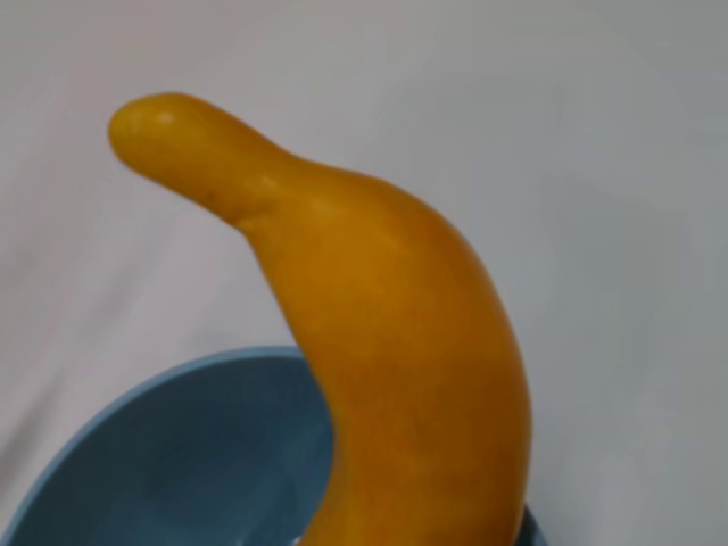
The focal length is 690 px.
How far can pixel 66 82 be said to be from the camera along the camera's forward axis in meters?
0.483

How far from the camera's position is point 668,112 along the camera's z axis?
33.5 centimetres

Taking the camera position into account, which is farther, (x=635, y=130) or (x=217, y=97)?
(x=217, y=97)

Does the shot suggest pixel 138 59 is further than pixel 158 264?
Yes

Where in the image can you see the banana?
(398, 342)

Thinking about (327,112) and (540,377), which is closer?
(540,377)

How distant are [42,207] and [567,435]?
335mm

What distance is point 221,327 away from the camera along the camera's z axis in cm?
34.7

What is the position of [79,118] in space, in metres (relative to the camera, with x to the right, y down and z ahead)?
(-0.194, -0.103, 0.461)

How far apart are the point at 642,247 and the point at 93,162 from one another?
327mm

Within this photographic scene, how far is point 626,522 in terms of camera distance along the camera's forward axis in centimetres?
25.1

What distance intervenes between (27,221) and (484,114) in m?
0.280

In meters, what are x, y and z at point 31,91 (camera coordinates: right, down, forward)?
(-0.238, -0.128, 0.487)

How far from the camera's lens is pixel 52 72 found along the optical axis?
49.2 centimetres

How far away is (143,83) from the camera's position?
46.4 cm

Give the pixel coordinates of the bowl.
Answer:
(195, 456)

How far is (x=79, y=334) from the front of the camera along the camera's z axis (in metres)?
0.370

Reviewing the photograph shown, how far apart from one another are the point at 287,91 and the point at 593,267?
0.218 metres

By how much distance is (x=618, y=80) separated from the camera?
353 mm
